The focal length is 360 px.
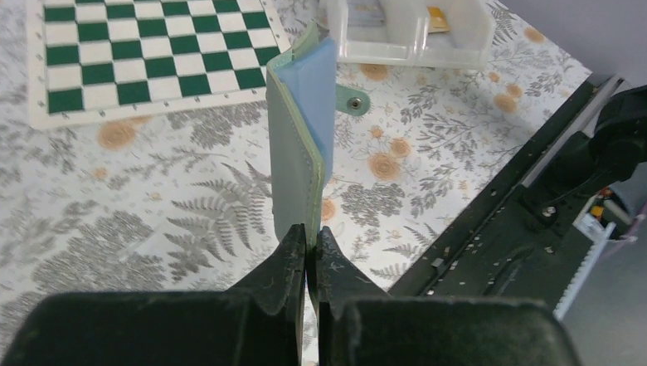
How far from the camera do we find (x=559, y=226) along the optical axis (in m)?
0.468

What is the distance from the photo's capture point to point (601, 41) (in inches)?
26.14

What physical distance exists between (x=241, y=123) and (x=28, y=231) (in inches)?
9.75

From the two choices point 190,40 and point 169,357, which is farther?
point 190,40

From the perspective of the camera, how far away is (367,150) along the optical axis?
1.542 feet

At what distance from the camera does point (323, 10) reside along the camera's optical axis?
22.80 inches

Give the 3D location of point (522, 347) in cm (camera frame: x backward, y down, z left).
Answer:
(-3.1, 1.4, -1.7)

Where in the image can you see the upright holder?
(298, 175)

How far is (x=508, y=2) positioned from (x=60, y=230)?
2.789 feet

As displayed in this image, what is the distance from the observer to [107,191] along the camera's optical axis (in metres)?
0.371

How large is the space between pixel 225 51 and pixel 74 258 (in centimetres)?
32.0

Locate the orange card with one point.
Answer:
(436,19)

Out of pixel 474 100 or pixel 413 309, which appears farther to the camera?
pixel 474 100

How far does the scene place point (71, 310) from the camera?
32mm

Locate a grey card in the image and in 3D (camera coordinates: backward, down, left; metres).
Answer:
[366,12], at (-0.588, -0.279, -0.070)

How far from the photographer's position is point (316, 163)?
4.51 inches

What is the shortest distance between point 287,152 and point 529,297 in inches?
15.87

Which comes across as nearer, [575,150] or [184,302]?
[184,302]

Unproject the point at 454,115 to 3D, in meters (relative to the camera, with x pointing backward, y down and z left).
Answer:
(-0.536, -0.100, -0.196)

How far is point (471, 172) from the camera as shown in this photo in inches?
19.35
